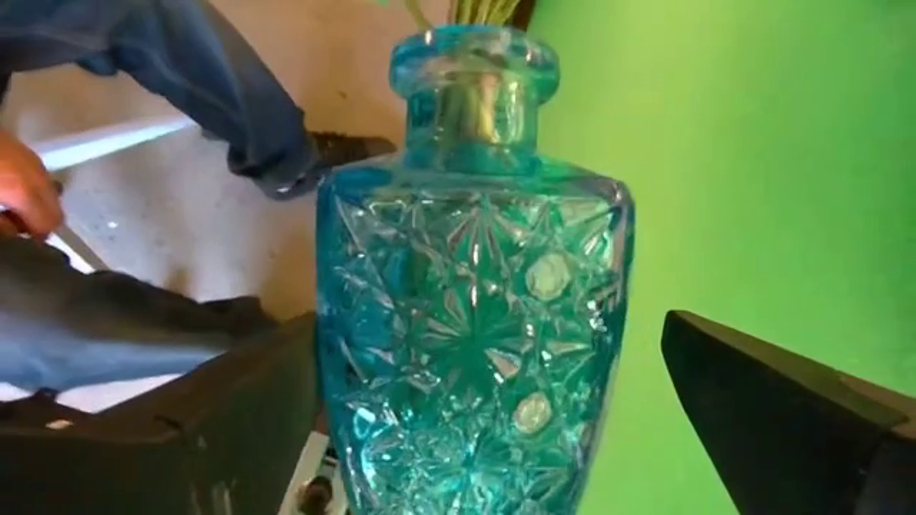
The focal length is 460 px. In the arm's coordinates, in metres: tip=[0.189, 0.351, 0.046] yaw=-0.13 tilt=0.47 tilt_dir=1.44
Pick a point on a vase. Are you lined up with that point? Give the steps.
Vase: pixel (475, 233)
Where the gripper would land: (503, 336)
Error right in the picture ~ -0.008 m
Error up in the picture ~ 0.019 m
Picture right, in the arm's axes = (cos(yaw), sin(yaw)) = (cos(-0.13), sin(-0.13)) = (0.992, -0.130)
Picture up, in the arm's axes = (-sin(yaw), cos(yaw)) = (0.130, 0.992)
Move = error right * picture right + error up * picture up = -0.008 * (0.992, -0.130) + 0.019 * (0.130, 0.992) = (-0.005, 0.020) m
New position = tip + move = (0.189, 0.351) + (-0.005, 0.020) = (0.184, 0.371) m
Length of the move = sqrt((-0.005)**2 + 0.020**2) = 0.021 m
Lined up (within 0.02 m)? 0.021 >= 0.02, so no
